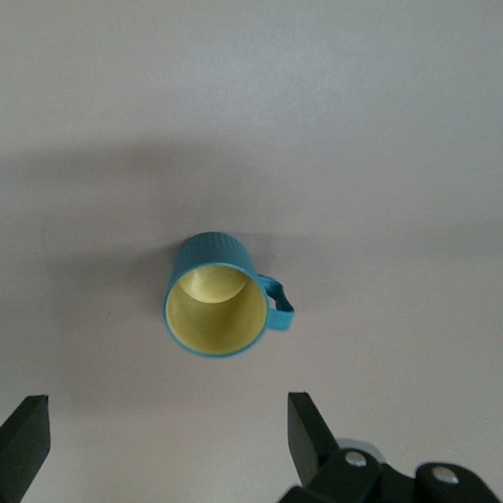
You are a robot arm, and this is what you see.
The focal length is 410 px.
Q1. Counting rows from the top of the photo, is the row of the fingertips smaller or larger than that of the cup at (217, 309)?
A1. Larger

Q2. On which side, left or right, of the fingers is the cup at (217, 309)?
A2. Right

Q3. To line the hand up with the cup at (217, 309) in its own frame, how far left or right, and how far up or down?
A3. Right 34 millimetres, down 22 millimetres

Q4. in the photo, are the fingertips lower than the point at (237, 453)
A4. No

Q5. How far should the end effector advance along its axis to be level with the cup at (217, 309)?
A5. Approximately 231 millimetres

